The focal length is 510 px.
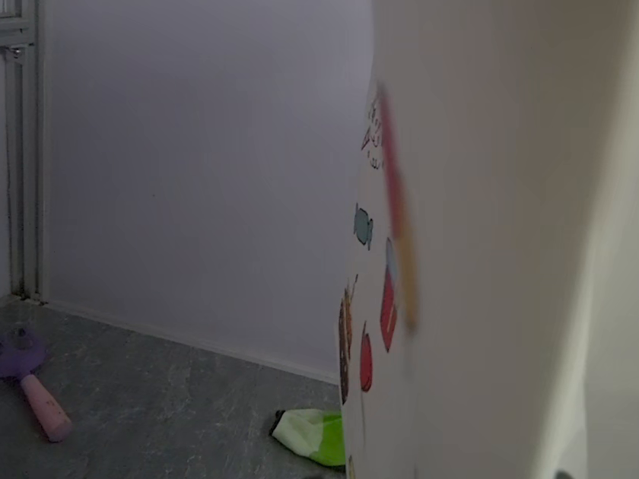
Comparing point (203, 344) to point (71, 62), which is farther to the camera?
point (203, 344)

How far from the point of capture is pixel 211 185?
813mm

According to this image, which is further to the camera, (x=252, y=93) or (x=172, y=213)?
(x=172, y=213)

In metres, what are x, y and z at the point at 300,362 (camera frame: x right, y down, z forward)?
(-0.022, 0.188, 0.881)

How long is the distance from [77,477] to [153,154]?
0.403 metres

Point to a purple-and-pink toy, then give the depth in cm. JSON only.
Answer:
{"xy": [28, 372], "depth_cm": 76.9}

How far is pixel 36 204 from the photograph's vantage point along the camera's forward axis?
0.895 m

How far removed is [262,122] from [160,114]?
0.492ft

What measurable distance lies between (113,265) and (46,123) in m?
0.219

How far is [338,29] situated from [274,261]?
34.1 centimetres

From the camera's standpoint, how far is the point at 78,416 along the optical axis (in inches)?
29.21

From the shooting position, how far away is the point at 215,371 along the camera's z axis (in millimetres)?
842

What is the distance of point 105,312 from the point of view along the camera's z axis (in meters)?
0.924

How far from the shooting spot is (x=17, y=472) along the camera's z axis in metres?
0.665

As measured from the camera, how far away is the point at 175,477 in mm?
682

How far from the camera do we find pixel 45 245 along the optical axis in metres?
0.920

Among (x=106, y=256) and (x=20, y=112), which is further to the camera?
(x=106, y=256)

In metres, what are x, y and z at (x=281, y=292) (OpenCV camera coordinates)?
(-0.050, 0.076, 0.846)
